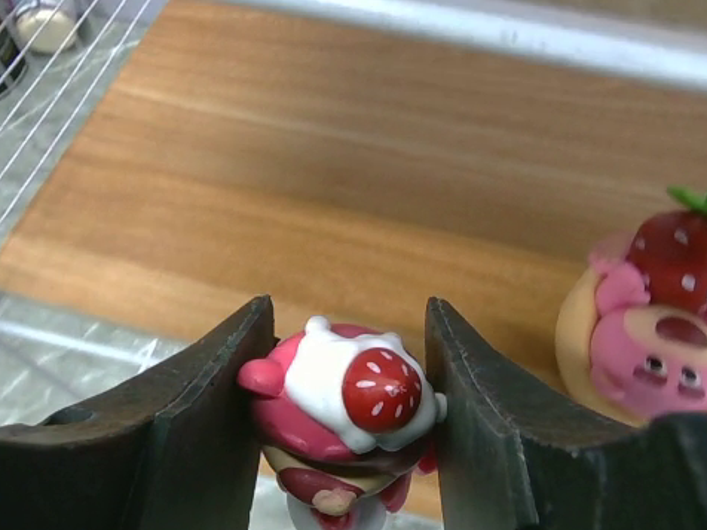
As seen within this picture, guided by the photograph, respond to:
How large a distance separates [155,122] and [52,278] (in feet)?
0.254

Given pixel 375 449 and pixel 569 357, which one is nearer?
pixel 375 449

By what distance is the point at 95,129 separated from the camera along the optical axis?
24.5 cm

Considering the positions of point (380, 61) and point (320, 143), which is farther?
point (380, 61)

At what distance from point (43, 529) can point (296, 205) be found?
0.177 meters

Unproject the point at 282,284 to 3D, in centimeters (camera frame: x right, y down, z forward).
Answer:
(-2.5, 0.7, 21.0)

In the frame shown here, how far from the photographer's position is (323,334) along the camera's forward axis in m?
0.120

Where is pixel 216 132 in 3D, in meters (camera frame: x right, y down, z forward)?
(-0.057, -0.055, 0.243)

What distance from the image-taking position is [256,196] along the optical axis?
0.746ft

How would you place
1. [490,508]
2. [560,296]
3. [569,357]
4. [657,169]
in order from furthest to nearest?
[657,169], [560,296], [569,357], [490,508]

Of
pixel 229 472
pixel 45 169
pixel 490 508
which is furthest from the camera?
pixel 45 169

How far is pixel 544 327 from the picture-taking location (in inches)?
7.86

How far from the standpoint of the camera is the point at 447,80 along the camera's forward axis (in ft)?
0.835

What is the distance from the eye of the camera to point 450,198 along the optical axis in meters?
0.226

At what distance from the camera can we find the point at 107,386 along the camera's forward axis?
450mm

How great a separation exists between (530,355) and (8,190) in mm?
512

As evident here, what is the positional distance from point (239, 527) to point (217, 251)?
0.117 m

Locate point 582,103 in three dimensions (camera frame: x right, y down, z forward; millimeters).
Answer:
(100, -70, 247)

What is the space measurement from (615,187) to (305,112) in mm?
131

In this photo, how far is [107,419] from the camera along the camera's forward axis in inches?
2.94

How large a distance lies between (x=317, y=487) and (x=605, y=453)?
8.3cm

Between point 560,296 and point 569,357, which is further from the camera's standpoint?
point 560,296

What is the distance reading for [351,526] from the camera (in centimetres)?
12.6
